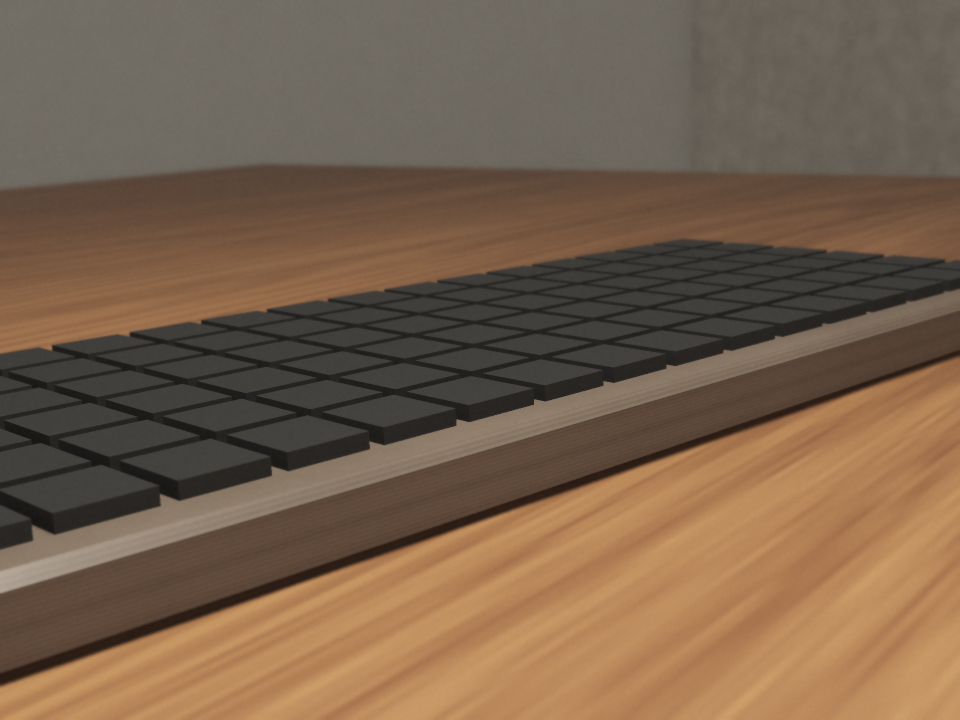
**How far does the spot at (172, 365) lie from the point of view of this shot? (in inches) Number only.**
10.6

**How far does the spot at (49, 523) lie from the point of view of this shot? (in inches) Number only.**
7.0

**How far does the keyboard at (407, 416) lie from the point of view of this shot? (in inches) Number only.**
8.8

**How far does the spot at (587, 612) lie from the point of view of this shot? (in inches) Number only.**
7.2

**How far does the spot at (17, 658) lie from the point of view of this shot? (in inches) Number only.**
6.6

